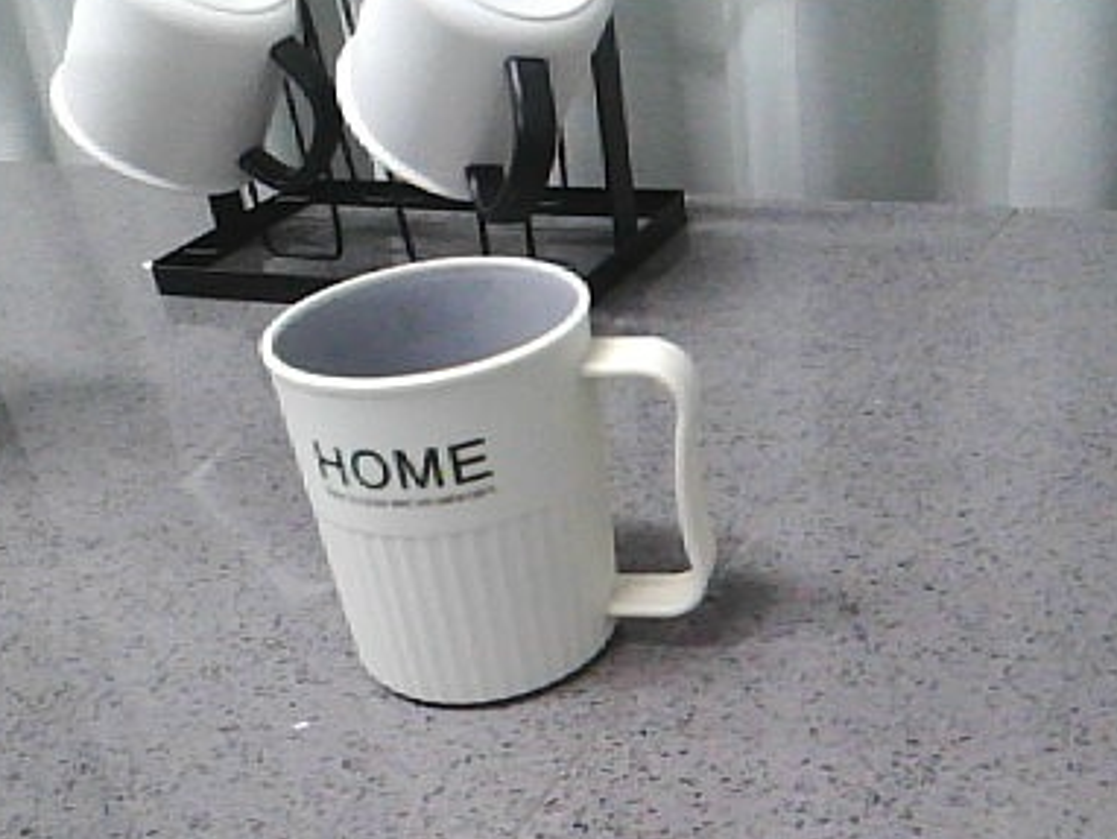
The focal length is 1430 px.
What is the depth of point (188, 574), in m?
0.459
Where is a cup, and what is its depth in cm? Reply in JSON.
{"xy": [463, 483], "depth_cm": 33.6}
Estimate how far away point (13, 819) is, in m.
0.363
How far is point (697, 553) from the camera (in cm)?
38.5
